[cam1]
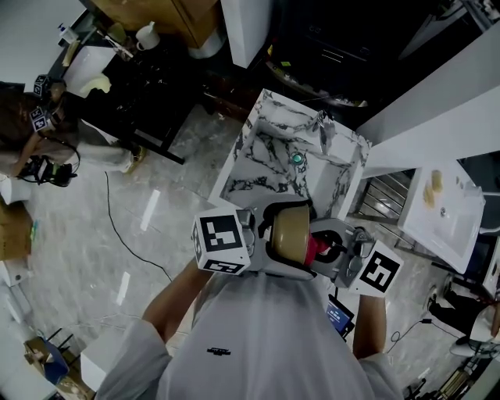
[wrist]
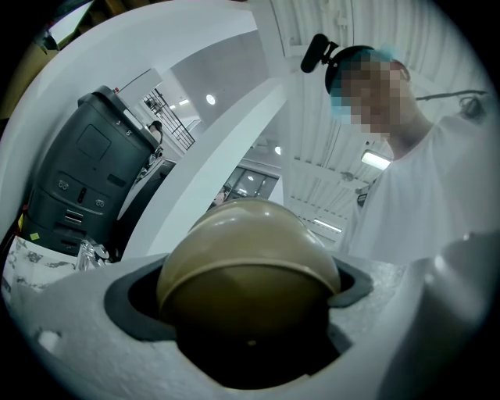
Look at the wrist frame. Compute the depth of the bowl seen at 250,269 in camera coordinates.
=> 7.0 cm
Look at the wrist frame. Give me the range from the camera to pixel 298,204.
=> 399.5 cm
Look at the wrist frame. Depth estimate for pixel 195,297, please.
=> 6.7 cm
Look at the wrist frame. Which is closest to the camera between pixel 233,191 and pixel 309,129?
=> pixel 309,129
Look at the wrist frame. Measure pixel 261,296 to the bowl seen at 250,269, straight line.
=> 2.3 cm
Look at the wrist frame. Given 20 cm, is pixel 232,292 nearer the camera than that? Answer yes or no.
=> yes
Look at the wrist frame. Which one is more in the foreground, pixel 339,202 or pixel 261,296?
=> pixel 261,296
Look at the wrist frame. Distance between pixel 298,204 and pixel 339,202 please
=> 147.6 cm
